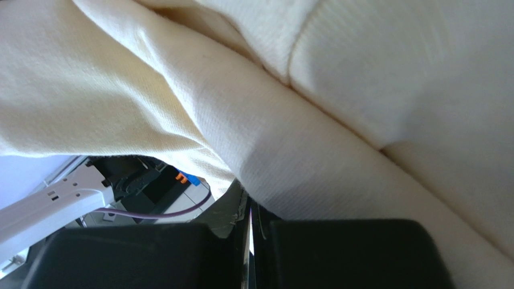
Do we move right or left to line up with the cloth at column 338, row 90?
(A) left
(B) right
(B) right
